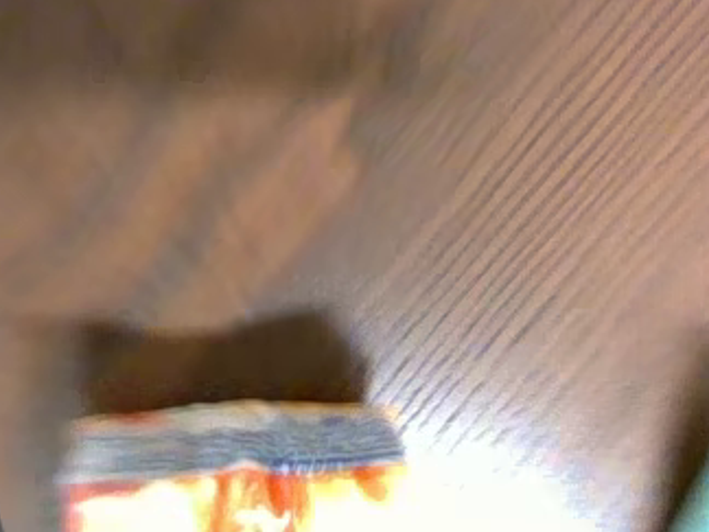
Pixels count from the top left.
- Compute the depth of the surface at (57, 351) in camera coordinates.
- From where the picture was taken, the surface at (57, 351) is about 6.2 inches away.
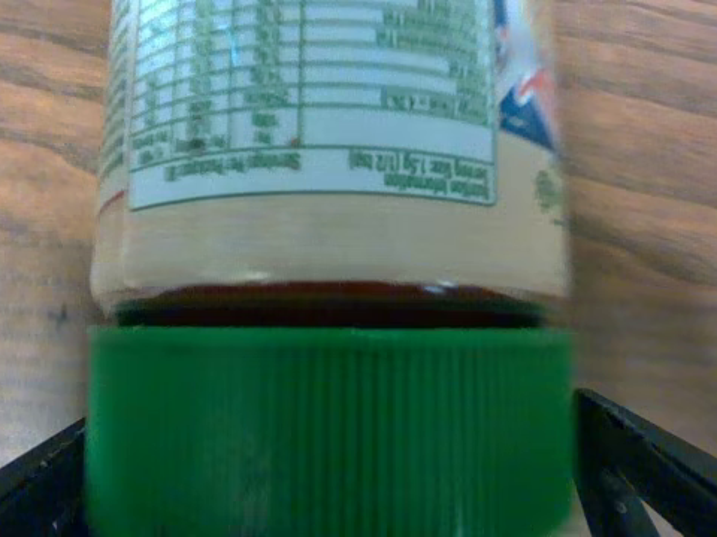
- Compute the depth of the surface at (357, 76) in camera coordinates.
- From where the picture was taken, the surface at (357, 76) is about 2.5 inches away.
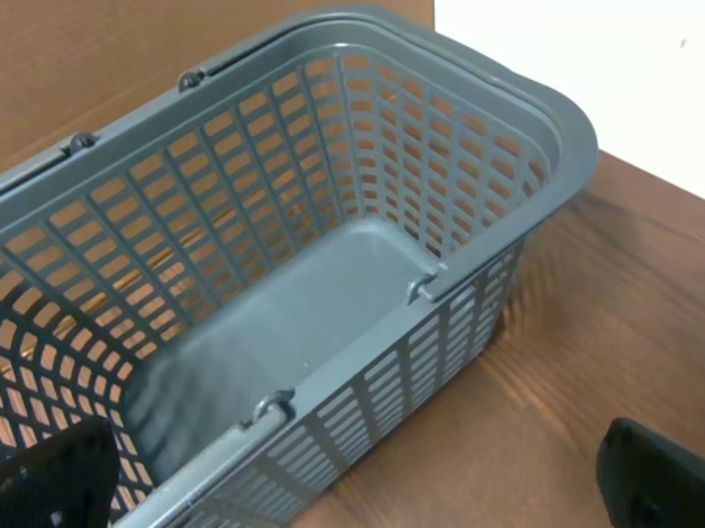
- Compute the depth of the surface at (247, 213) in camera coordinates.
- From where the picture was taken, the surface at (247, 213) is about 20.2 inches away.
